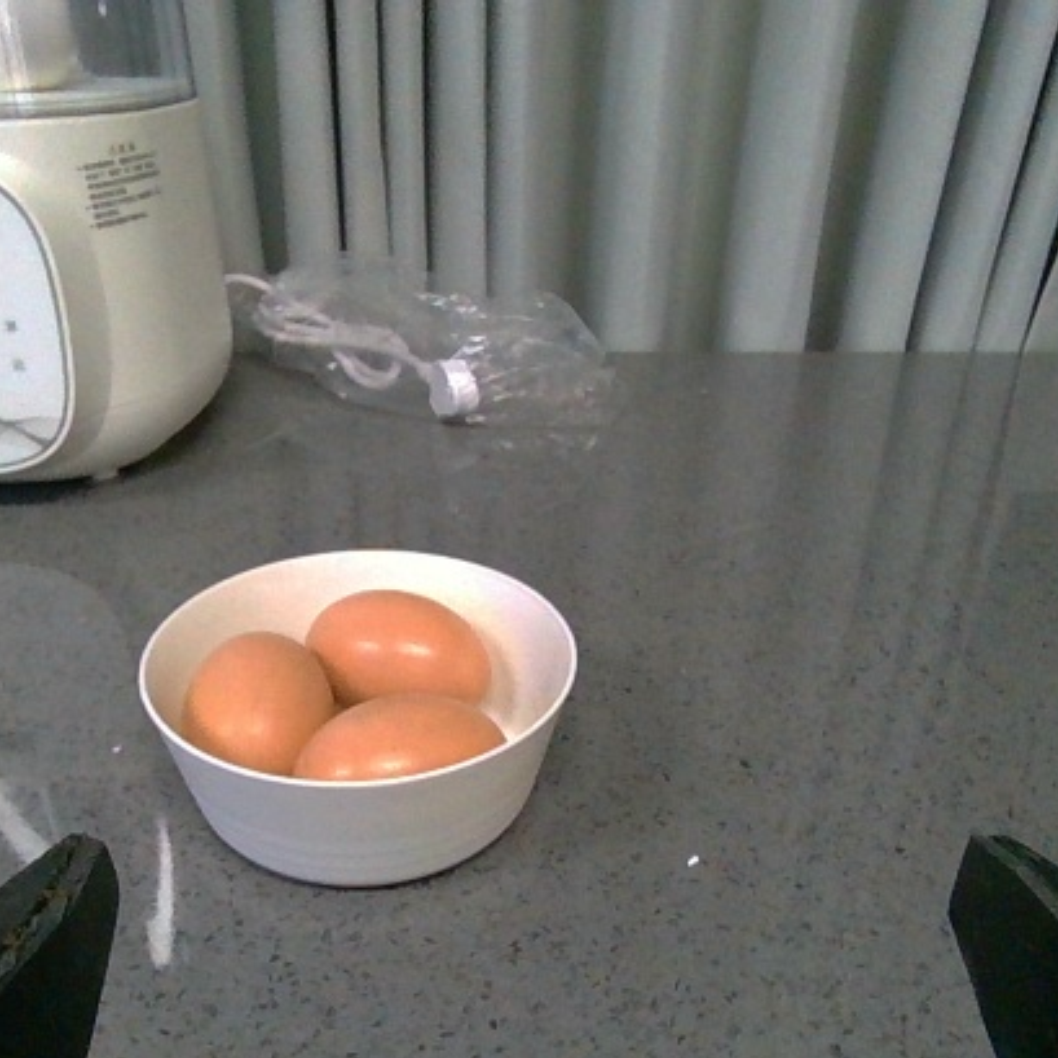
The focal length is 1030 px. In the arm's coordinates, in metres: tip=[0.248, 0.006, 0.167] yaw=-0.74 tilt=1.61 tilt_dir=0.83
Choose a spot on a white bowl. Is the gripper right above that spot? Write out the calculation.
White bowl: at (358, 834)
Going straight down, the gripper lands: below the picture
Gap right in the picture ≈ -0.029 m
Gap up in the picture ≈ 0.118 m
Picture right, in the arm's axes = (cos(yaw), sin(yaw)) = (cos(-0.74), sin(-0.74)) = (0.738, -0.674)
Picture up, in the arm's axes = (-sin(yaw), cos(yaw)) = (0.674, 0.738)
Move = gap right * picture right + gap up * picture up = -0.029 * (0.738, -0.674) + 0.118 * (0.674, 0.738) = (0.058, 0.107) m
New position = tip + move = (0.248, 0.006) + (0.058, 0.107) = (0.306, 0.113) m
Length of the move = sqrt(0.058^2 + 0.107^2) = 0.122 m
Lined up (within 0.02 m)? 0.122 >= 0.02, so no
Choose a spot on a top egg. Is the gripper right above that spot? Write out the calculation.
Top egg: at (381, 645)
Going straight down, the gripper lands: below the picture
Gap right in the picture ≈ -0.026 m
Gap up in the picture ≈ 0.185 m
Picture right, in the arm's axes = (cos(yaw), sin(yaw)) = (cos(-0.74), sin(-0.74)) = (0.738, -0.674)
Picture up, in the arm's axes = (-sin(yaw), cos(yaw)) = (0.674, 0.738)
Move = gap right * picture right + gap up * picture up = -0.026 * (0.738, -0.674) + 0.185 * (0.674, 0.738) = (0.106, 0.154) m
New position = tip + move = (0.248, 0.006) + (0.106, 0.154) = (0.354, 0.160) m
Length of the move = sqrt(0.106^2 + 0.154^2) = 0.187 m
Lined up (within 0.02 m)? 0.187 >= 0.02, so no
